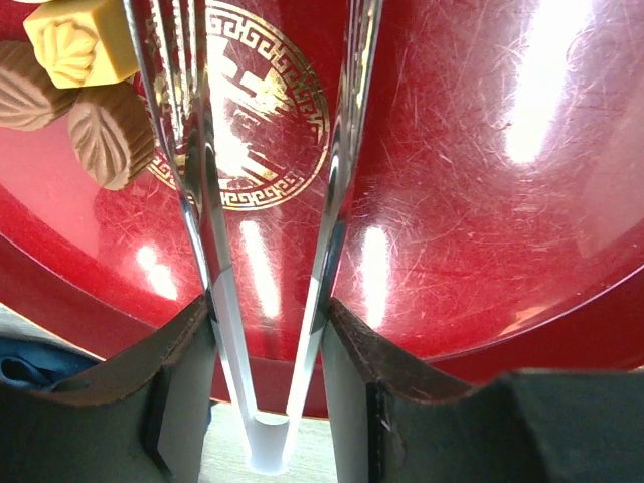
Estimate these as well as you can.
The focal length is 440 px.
the surface at (257, 452) depth = 18.4 centimeters.
the surface at (23, 374) depth = 27.3 centimeters.
the surface at (441, 296) depth = 17.2 centimeters.
the surface at (161, 416) depth = 6.7 centimeters.
the surface at (252, 179) depth = 14.6 centimeters.
the surface at (286, 401) depth = 21.5 centimeters.
the surface at (359, 399) observed depth = 7.4 centimeters.
